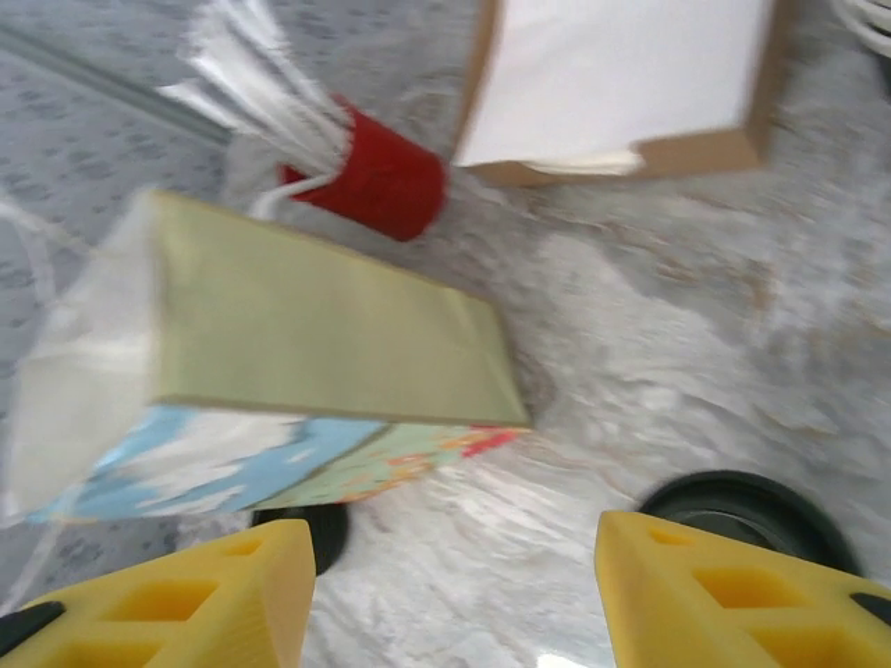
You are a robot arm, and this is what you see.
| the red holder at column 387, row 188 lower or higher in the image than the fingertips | higher |
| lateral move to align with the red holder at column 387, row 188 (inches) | left: 1.9 |
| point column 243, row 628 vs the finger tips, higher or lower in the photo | lower |
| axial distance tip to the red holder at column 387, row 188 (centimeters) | 39.1 |
